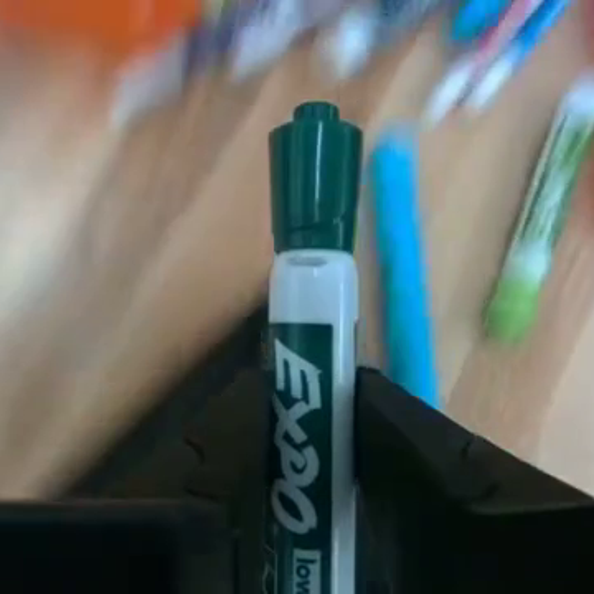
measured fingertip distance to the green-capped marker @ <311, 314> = 2.4cm
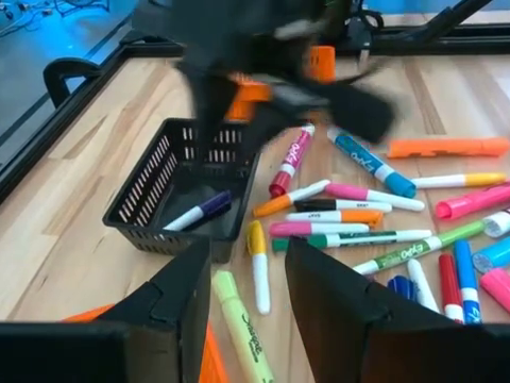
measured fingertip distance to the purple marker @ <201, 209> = 21.6cm
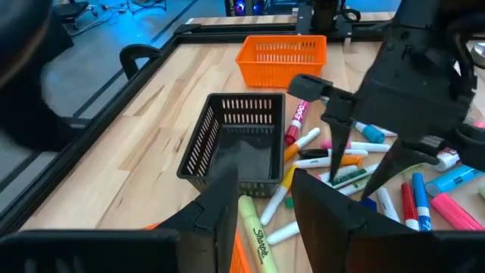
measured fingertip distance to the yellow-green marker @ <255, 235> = 15.8cm
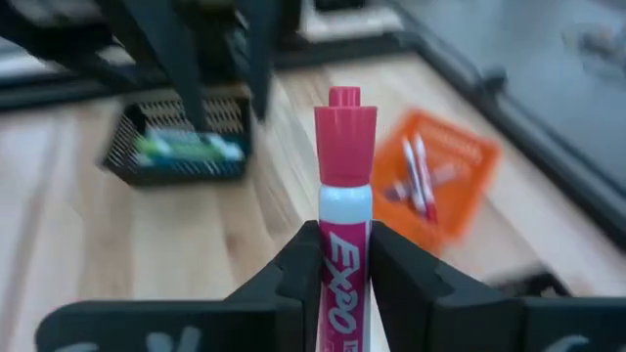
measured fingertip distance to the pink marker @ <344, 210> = 1.9cm
